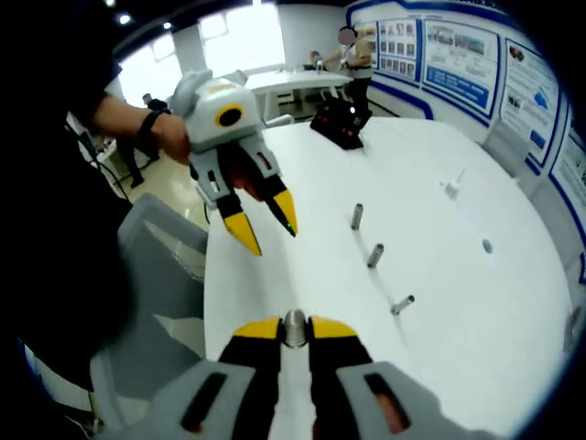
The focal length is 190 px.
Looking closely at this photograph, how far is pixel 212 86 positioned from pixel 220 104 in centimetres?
2.7

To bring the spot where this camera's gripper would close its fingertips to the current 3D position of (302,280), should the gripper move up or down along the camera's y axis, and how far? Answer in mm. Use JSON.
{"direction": "down", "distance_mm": 22}

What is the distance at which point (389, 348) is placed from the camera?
208mm

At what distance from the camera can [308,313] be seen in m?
0.258

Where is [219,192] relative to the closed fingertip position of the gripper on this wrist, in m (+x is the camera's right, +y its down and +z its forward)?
(-0.079, -0.096, 0.050)

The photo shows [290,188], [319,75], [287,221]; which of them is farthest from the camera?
[319,75]

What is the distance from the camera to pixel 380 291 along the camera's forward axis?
26.6cm

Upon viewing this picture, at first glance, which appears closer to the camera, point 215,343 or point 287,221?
point 287,221

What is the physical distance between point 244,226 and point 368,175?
37.1 cm

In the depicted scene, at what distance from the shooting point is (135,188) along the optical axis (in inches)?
84.01

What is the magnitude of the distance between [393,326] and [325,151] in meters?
0.476

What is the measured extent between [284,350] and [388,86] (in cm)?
371.8

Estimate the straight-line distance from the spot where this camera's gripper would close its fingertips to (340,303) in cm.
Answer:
15.9

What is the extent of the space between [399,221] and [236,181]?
30.7 cm

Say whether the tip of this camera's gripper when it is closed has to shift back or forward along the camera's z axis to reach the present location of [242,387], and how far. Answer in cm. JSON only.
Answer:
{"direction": "back", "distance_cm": 8.1}

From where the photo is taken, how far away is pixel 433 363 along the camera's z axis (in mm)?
175

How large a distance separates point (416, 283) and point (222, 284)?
0.323 meters

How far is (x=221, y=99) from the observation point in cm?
12.9

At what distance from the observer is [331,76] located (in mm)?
1659

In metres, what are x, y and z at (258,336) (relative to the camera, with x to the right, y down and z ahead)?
(-0.017, 0.051, 0.077)

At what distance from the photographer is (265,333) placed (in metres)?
0.081

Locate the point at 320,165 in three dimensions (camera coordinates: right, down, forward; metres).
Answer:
(0.062, -0.161, 0.482)

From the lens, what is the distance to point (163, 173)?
220.3 cm

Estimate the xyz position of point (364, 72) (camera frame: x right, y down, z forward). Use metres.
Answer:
(0.826, -1.858, 1.651)

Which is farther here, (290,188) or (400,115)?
(400,115)

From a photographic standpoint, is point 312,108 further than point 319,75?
Yes

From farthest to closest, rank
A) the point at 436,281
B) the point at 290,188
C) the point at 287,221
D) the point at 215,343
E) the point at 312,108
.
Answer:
the point at 312,108 > the point at 290,188 > the point at 436,281 > the point at 215,343 > the point at 287,221
